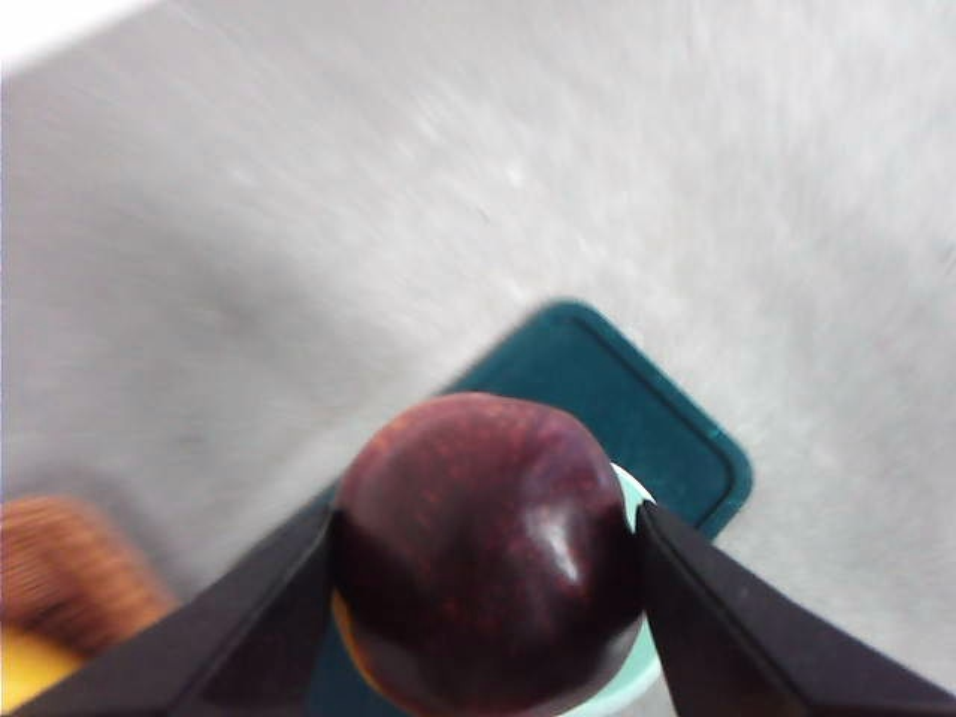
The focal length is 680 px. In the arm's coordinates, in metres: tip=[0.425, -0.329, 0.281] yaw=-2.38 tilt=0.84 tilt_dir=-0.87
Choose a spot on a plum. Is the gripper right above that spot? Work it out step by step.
Plum: at (484, 554)
Where the gripper would land: (494, 522)
Error right in the image ≈ -0.003 m
Error up in the image ≈ -0.009 m
Image right, in the arm's axes = (cos(yaw), sin(yaw)) = (cos(-2.38), sin(-2.38)) = (-0.724, -0.690)
Image up, in the arm's axes = (-sin(yaw), cos(yaw)) = (0.690, -0.724)
Move = error right * image right + error up * image up = -0.003 * (-0.724, -0.690) + (-0.009) * (0.690, -0.724) = (-0.004, 0.009) m
Target = tip + move = (0.425, -0.329) + (-0.004, 0.009) = (0.421, -0.320) m
Length of the move = sqrt((-0.004)^2 + 0.009^2) = 0.010 m
Lined up (within 0.02 m)? 0.010 < 0.02, so yes
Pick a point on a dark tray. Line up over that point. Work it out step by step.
Dark tray: at (598, 374)
Where the gripper would land: (494, 522)
Error right in the image ≈ 0.081 m
Error up in the image ≈ 0.152 m
Image right, in the arm's axes = (cos(yaw), sin(yaw)) = (cos(-2.38), sin(-2.38)) = (-0.724, -0.690)
Image up, in the arm's axes = (-sin(yaw), cos(yaw)) = (0.690, -0.724)
Move = error right * image right + error up * image up = 0.081 * (-0.724, -0.690) + 0.152 * (0.690, -0.724) = (0.046, -0.166) m
Target = tip + move = (0.425, -0.329) + (0.046, -0.166) = (0.471, -0.495) m
Length of the move = sqrt(0.046^2 + (-0.166)^2) = 0.172 m
Already lined up (within 0.02 m)? 0.172 >= 0.02, so no
